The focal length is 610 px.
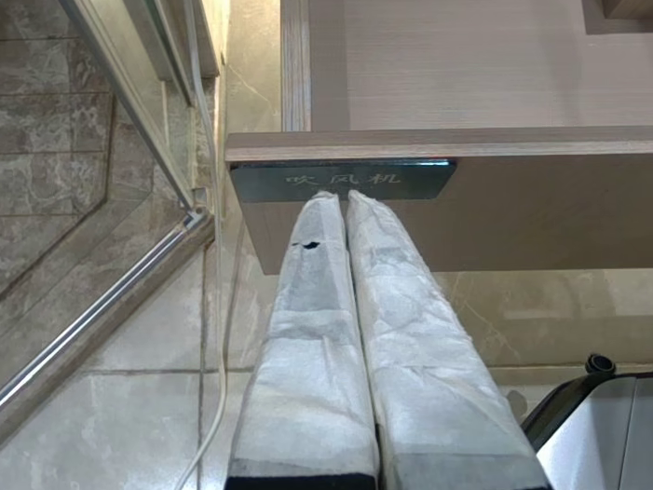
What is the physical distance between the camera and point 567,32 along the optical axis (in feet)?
1.586

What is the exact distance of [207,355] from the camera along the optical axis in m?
0.633

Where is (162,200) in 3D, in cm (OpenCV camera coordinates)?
(-17.6, -4.8, 63.7)

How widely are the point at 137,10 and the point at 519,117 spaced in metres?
0.308

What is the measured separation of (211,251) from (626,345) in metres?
0.457

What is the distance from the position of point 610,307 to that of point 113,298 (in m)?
0.529

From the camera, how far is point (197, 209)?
631 millimetres

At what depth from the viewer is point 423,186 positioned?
287 millimetres

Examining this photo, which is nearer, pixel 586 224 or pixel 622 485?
pixel 586 224

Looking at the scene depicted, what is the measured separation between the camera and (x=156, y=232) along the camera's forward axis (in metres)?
0.630

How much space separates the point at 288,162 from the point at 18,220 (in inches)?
19.33

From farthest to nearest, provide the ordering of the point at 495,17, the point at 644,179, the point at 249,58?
1. the point at 249,58
2. the point at 495,17
3. the point at 644,179

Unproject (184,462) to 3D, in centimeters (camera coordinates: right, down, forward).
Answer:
(-14.4, 21.8, 60.3)

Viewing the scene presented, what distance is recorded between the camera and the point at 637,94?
1.560 feet

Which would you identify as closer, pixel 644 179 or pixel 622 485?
pixel 644 179

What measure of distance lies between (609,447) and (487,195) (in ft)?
0.784

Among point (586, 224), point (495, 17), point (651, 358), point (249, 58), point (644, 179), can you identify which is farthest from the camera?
point (249, 58)

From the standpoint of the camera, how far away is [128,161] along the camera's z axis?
66.5 cm

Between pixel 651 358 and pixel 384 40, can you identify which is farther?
pixel 651 358

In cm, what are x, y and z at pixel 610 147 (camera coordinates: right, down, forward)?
(11.8, -4.1, 26.1)

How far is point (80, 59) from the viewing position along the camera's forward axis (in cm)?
69.1

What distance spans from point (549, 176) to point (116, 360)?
0.495 meters

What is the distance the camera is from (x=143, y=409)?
0.614 meters
